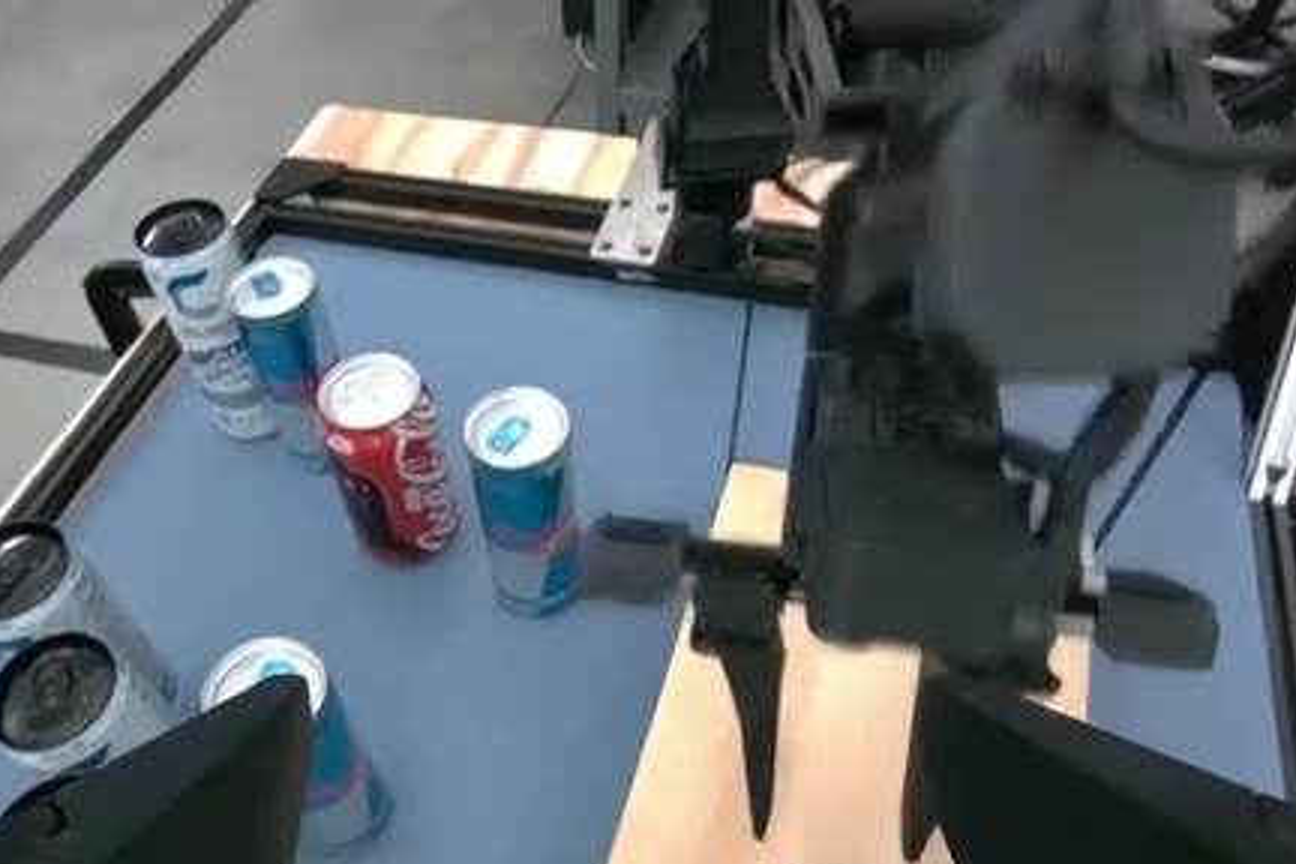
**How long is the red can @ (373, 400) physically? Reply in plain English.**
About 0.130 m.

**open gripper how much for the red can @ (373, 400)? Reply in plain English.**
About 0.060 m, judging by the image.

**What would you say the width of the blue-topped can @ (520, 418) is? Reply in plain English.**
About 0.049 m.

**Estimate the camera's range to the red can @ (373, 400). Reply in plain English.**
About 0.520 m.

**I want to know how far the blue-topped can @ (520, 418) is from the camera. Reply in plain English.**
The depth is 0.484 m.

